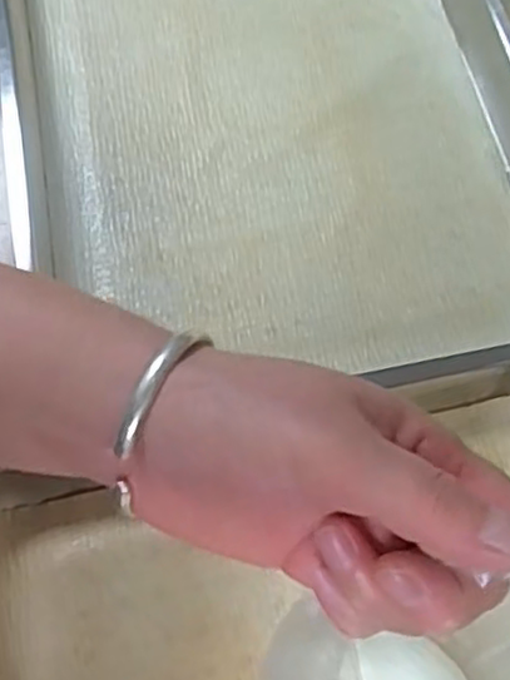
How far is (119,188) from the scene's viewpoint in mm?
614

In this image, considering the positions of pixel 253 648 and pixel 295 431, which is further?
pixel 253 648

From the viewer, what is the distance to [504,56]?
25.57 inches

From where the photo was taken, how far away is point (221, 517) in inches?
9.80

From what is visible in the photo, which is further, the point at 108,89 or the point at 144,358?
the point at 108,89

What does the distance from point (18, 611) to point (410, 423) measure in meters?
0.341

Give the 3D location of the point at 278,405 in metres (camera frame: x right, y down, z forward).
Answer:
(0.007, 0.017, 0.221)

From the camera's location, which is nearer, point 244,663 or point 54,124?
point 244,663

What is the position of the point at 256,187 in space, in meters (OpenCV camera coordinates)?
(0.001, -0.116, 0.616)

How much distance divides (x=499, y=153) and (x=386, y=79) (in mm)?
110

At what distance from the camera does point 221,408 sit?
0.732ft

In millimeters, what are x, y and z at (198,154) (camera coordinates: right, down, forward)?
(-43, -143, 628)

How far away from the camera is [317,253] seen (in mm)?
598

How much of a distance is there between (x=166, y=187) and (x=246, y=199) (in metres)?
0.061

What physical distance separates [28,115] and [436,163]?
312 mm

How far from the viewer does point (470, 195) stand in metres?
0.618

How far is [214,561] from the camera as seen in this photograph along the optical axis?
0.517 meters

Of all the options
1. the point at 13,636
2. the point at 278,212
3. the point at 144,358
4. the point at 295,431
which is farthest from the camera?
the point at 278,212

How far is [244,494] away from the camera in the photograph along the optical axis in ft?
0.733

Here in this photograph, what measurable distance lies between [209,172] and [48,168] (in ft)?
0.388

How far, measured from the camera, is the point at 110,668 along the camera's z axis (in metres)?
0.493

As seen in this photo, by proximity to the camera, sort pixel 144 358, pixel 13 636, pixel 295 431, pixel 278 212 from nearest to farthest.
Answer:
pixel 295 431 < pixel 144 358 < pixel 13 636 < pixel 278 212

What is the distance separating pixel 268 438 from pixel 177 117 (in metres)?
0.476
